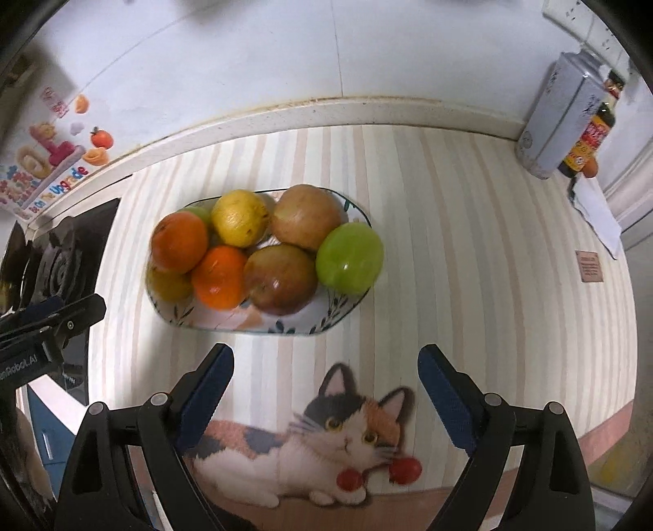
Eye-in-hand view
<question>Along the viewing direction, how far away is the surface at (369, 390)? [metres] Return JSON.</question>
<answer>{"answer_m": 0.227}</answer>
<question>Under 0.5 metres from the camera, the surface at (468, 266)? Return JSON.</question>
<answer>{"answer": true}</answer>
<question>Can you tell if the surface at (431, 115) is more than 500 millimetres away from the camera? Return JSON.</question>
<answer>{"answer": false}</answer>
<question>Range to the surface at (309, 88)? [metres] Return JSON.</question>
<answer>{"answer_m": 0.279}</answer>
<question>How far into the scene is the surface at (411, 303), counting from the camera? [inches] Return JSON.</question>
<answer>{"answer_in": 9.7}</answer>
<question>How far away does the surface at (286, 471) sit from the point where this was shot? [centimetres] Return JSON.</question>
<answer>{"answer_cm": 20.8}</answer>
